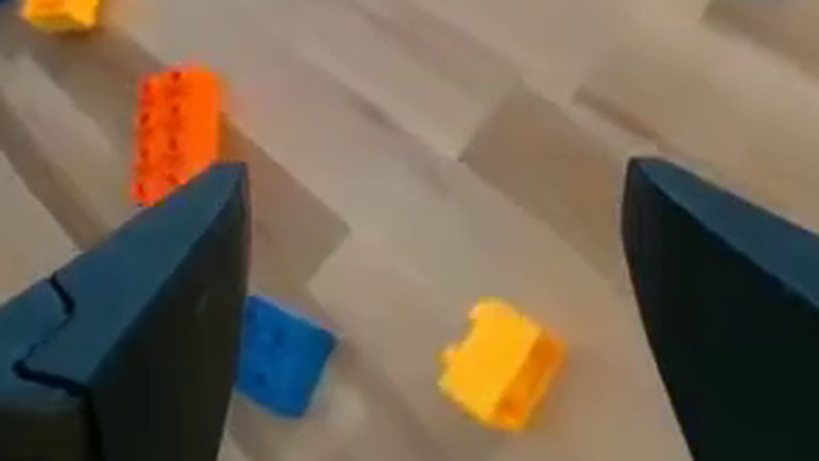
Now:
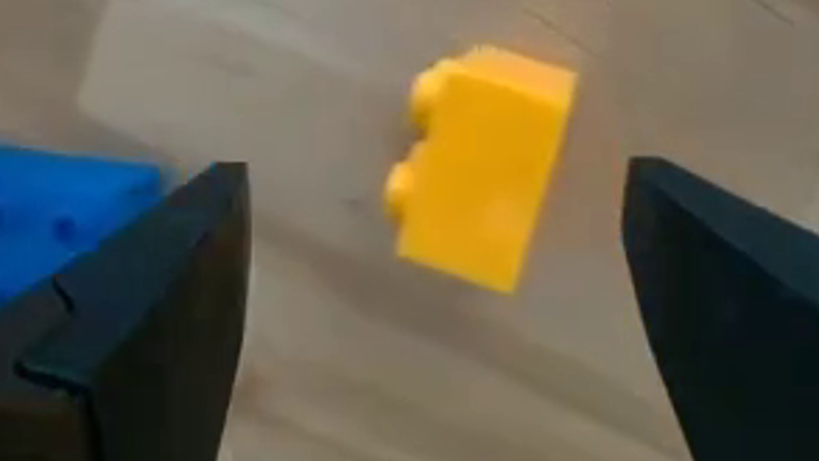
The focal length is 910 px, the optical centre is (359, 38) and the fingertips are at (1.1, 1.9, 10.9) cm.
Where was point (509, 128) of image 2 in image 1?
[508, 337]
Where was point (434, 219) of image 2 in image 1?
[461, 371]
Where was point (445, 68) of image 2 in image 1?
[490, 303]
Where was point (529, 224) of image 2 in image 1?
[504, 388]
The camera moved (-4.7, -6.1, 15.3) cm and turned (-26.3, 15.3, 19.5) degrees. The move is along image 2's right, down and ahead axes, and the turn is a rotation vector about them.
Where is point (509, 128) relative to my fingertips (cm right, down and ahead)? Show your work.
Match in image 1: (508, 337)
Lens distortion: small
Corrected for the turn = (508, 337) rotated by (26.3, -15.3, -19.5) degrees = (280, -110)
Disparity in y = -110 - 128 = -238 px
Pixels from centre = -110 - 38 = -148 px
Depth = (focal length * move down - pixels from centre * move ahead) / disparity = (910 * (-6.1) - (-148) * 15.3) / (-238) = (-5551 - (-2264.4)) / (-238) = -3286.6 / (-238) = 13.8 cm
Right of the camera = (x - centre x) * depth / focal length = (509 - 359) * 13.8 / 910 = 2.3 cm
Down from the camera = (y - centre y) * depth / focal length = (128 - 38) * 13.8 / 910 = 1.4 cm
Offset = (right, down, depth) - fingertips = (2.3, 1.4, 13.8) - (1.1, 1.9, 10.9) = (1.2, -0.5, 2.9) cm
If I closed now, would that point be between the fingertips? no
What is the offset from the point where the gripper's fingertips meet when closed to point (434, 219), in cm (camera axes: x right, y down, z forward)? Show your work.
Match in image 1: (461, 371)
Lens distortion: small
Corrected for the turn = (461, 371) rotated by (26.3, -15.3, -19.5) degrees = (248, -65)
Disparity in y = -65 - 219 = -284 px
Pixels from centre = -65 - 38 = -103 px
Depth = (focal length * move down - pixels from centre * move ahead) / disparity = (910 * (-6.1) - (-103) * 15.3) / (-284) = (-5551 - (-1575.9)) / (-284) = -3975.1 / (-284) = 14.0 cm
Right of the camera = (x - centre x) * depth / focal length = (434 - 359) * 14.0 / 910 = 1.2 cm
Down from the camera = (y - centre y) * depth / focal length = (219 - 38) * 14.0 / 910 = 2.8 cm
Offset = (right, down, depth) - fingertips = (1.2, 2.8, 14.0) - (1.1, 1.9, 10.9) = (0.1, 0.9, 3.1) cm
If I closed now, would that point be between the fingertips? no
